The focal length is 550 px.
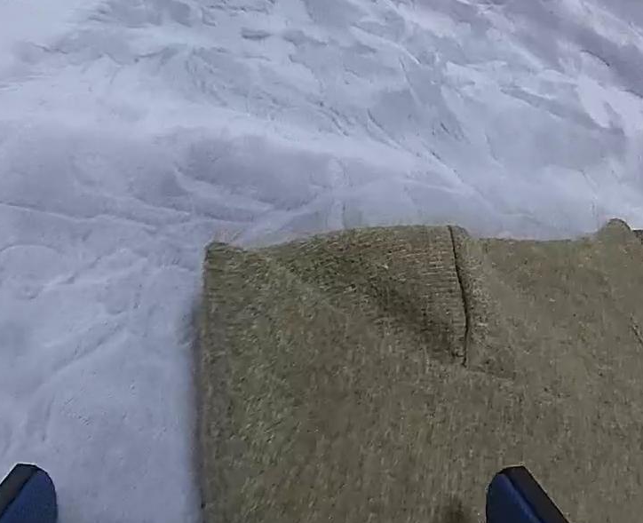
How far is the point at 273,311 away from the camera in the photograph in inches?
5.48

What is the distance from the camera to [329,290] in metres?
0.150

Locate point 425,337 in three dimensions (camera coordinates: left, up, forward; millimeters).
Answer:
(-30, -21, 152)

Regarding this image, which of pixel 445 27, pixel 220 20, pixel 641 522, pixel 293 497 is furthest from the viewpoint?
pixel 445 27

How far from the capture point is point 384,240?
16.3 centimetres

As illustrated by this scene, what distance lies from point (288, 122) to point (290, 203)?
3.6 centimetres

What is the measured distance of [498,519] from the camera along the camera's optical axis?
106mm

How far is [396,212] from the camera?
0.584 feet

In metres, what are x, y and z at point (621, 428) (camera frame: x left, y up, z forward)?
(-0.098, -0.051, 0.152)

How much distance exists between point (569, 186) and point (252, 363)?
16.5cm

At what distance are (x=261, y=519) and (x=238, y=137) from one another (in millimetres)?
118

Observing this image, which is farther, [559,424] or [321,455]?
[559,424]

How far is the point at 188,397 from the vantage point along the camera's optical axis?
132 mm

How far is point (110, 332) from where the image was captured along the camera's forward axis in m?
0.133

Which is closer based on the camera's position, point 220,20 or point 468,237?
point 468,237

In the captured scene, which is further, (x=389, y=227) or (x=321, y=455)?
(x=389, y=227)

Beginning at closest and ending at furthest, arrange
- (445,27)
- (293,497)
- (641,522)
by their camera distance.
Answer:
(293,497)
(641,522)
(445,27)

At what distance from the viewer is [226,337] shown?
13.2cm

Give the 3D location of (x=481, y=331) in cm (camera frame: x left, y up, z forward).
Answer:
(-4.7, -2.0, 15.6)

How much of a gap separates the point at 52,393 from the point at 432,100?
0.592 feet

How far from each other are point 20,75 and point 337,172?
125 millimetres

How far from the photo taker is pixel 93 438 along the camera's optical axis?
0.118 meters
